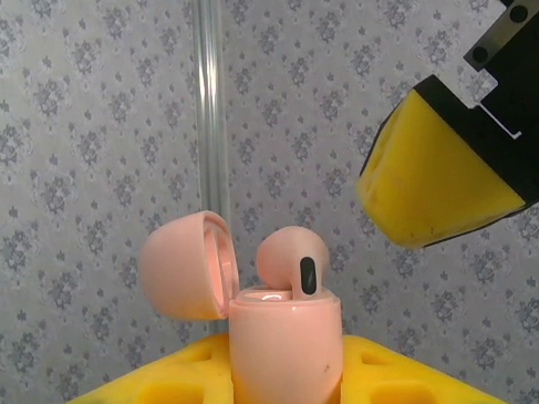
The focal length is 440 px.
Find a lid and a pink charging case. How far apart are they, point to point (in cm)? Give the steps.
Lid: pixel (189, 282), depth ≈ 7.6 cm
Pink charging case: pixel (286, 321), depth ≈ 6.9 cm
Offset in the image plane ≈ 1.7 cm
Depth offset = 7.6 − 6.9 = 0.7 cm
Straight-line distance = √(offset in the image plane² + depth offset²) = √(1.7² + 0.7²) = 1.8 cm
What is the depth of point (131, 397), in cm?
6.4
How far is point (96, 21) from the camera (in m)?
0.640
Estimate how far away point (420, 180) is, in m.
0.143
